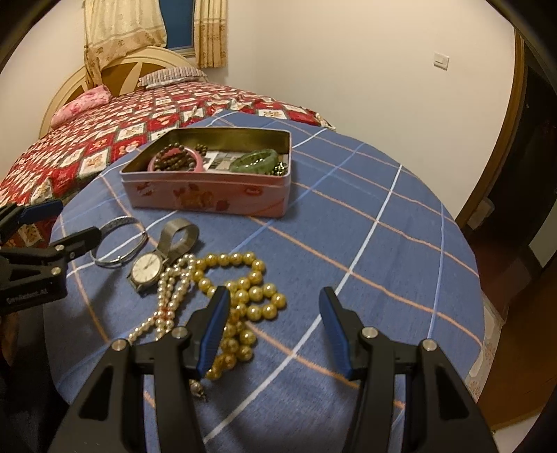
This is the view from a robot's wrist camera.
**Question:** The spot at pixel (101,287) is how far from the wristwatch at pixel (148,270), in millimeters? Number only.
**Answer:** 54

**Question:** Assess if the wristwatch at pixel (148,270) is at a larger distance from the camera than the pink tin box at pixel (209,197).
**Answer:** no

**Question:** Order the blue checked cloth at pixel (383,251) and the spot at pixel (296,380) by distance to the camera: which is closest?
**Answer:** spot at pixel (296,380)

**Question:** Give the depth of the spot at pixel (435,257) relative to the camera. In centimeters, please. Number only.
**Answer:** 18.9

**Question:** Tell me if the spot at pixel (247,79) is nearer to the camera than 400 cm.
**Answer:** yes

